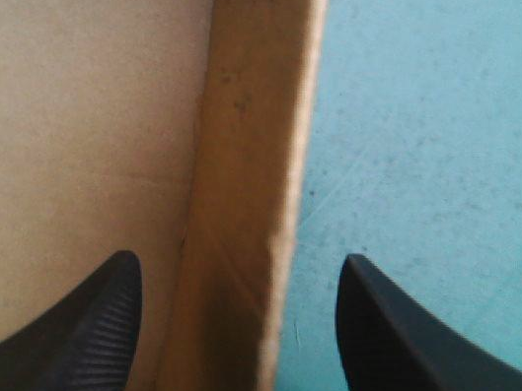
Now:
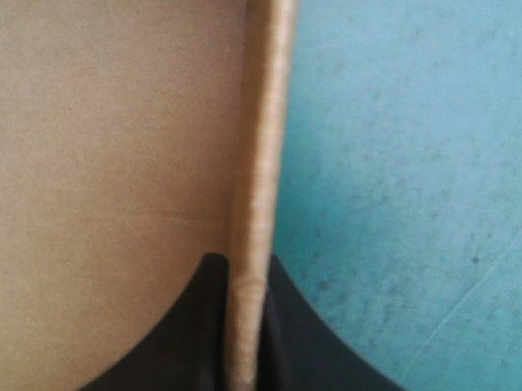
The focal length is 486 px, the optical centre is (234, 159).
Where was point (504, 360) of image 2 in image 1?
[317, 273]
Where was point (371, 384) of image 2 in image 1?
on the gripper
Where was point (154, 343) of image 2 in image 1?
on the gripper
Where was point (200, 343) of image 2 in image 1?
on the gripper
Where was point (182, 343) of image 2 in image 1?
on the gripper
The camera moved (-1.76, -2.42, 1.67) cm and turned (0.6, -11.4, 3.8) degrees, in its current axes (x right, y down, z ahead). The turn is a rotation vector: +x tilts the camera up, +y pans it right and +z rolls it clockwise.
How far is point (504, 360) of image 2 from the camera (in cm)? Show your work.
Same point in image 1: (317, 273)
Lens distortion: small
With the camera's turn undone = (317, 273) rotated by (-0.6, 11.4, -3.8) degrees = (430, 276)
Shift in y = 276 - 360 = -84 px
Pixels from centre = 276 - 159 = 117 px
Depth = (focal length * move down - pixels from centre * move ahead) / shift = (486 * (-2.42) - 117 * 1.67) / (-84) = (-1176.12 - 195.39) / (-84) = -1371.51 / (-84) = 16.3 cm
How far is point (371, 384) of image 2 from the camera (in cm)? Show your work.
Same point in image 1: it moves with the camera, so can't triangulate
Estimated depth: about 6.8 cm
